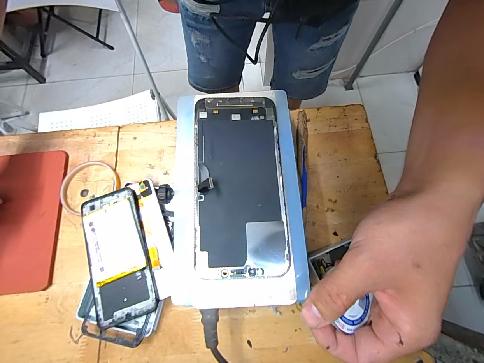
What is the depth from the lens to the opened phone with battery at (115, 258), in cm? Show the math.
Opposite edges: (108, 193), (129, 320)
Actual span parallel to the image plane ≈ 16.3 cm
Apparent span = √((129 − 108)² + (320 − 193)²) = 129 px
Focal length ≈ 230 px
Distance = focal length × actual span ÷ apparent span = 230 × 16.3 ÷ 129 = 29.1 cm
